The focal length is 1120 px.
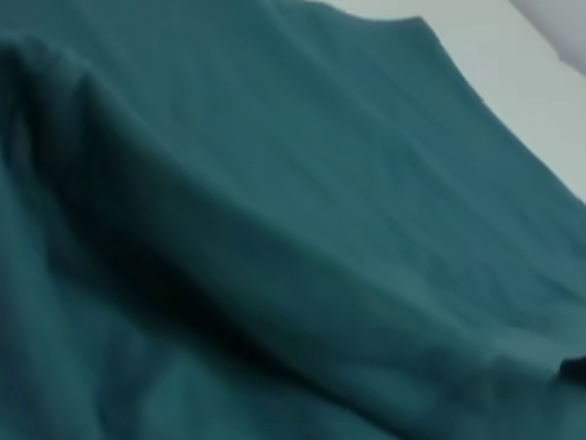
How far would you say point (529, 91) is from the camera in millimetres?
825

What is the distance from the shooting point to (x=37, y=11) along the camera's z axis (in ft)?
1.42

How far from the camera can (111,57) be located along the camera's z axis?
44.7 cm

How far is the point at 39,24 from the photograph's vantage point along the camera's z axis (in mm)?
427

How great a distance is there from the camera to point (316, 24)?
61.8 centimetres

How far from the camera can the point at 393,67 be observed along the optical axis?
0.65 meters

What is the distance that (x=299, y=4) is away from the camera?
0.62 meters

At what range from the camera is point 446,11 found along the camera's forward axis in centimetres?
84.6
